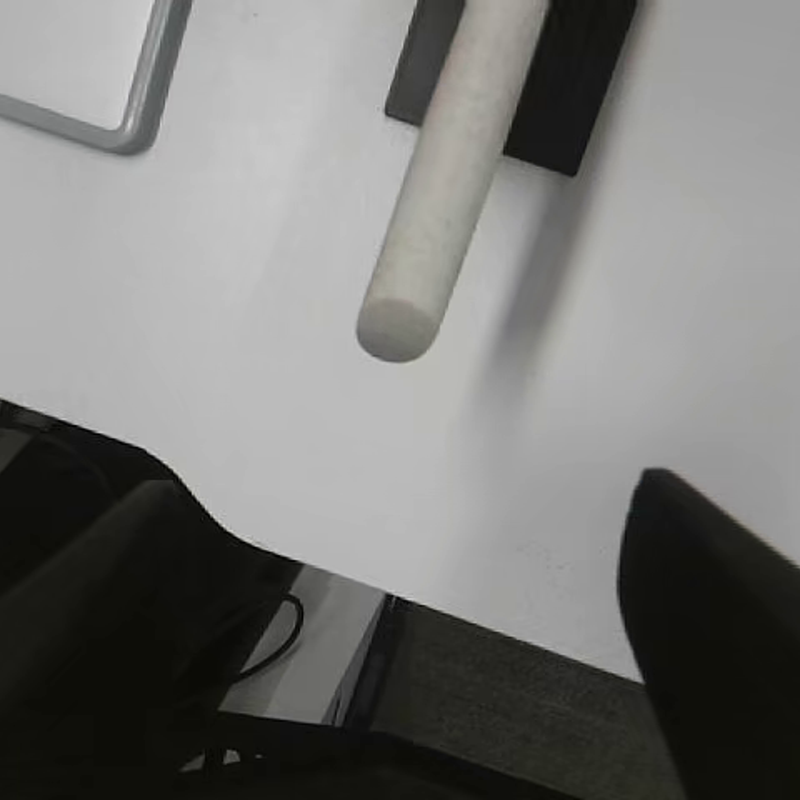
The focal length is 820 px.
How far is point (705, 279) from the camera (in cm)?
32.1
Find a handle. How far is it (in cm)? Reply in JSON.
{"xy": [482, 82], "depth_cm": 17.8}
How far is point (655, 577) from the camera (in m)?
0.102
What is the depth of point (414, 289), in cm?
17.8
